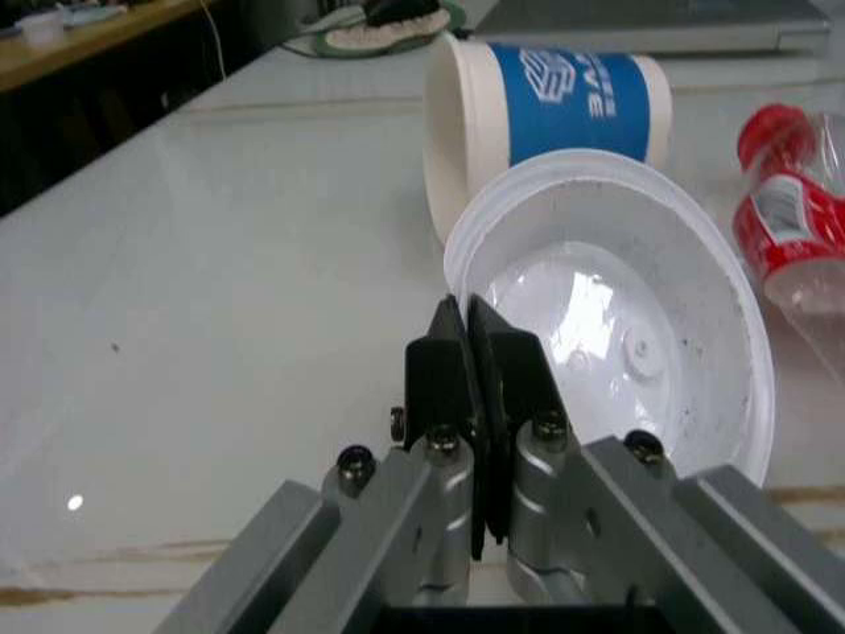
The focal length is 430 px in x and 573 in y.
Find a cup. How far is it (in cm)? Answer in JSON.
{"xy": [506, 105], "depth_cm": 19.3}
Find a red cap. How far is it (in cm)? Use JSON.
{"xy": [775, 118], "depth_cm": 22.0}
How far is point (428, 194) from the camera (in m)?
0.266
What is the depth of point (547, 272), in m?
0.162
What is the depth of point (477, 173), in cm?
19.3
